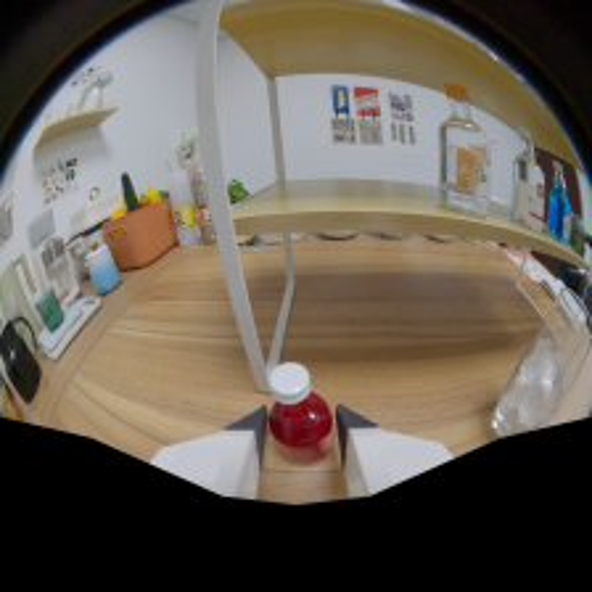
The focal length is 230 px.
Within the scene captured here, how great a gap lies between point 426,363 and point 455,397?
53 mm

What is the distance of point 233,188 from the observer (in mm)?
1170

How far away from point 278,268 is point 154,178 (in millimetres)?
1009

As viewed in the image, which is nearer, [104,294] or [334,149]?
[104,294]

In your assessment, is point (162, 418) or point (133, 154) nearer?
point (162, 418)

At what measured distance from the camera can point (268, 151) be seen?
5.288 feet

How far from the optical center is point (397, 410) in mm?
172

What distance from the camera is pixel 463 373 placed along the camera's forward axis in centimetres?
18.6

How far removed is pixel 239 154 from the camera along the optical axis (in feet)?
5.369

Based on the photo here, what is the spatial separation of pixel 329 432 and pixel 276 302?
0.751 feet

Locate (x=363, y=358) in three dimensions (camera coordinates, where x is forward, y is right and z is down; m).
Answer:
(0.229, 0.070, 0.063)

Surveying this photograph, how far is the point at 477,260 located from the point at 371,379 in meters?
0.434

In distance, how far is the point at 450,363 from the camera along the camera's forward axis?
7.95 inches

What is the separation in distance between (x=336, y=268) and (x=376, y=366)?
0.725ft

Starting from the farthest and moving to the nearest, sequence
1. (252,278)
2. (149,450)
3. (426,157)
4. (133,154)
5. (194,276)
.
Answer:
(426,157) > (133,154) > (194,276) > (252,278) > (149,450)

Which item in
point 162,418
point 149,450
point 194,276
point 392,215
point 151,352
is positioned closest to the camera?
point 392,215

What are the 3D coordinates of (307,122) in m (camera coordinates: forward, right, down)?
(1.441, 0.093, -1.390)

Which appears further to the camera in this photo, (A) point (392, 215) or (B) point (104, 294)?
(B) point (104, 294)

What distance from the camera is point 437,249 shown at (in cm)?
45.6

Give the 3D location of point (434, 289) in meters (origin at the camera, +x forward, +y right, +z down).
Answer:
(0.322, 0.221, -0.013)

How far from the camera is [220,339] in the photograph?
0.270m

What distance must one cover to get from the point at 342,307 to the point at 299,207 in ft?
0.678

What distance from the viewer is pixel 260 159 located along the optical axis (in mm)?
1656
